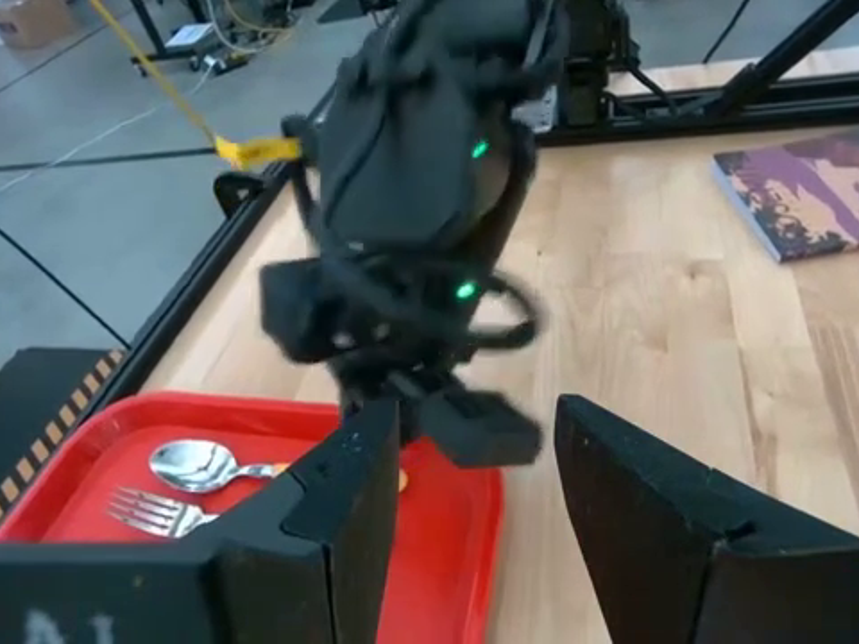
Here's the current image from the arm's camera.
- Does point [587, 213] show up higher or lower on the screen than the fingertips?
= Higher.
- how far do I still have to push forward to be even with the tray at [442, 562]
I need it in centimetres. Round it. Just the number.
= 19
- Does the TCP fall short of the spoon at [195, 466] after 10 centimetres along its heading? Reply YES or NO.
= YES.
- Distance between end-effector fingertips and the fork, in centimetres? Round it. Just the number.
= 39
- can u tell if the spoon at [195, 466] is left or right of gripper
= left
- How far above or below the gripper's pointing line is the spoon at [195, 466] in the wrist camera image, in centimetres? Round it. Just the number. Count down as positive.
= 19
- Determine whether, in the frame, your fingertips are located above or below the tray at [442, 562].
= Above.
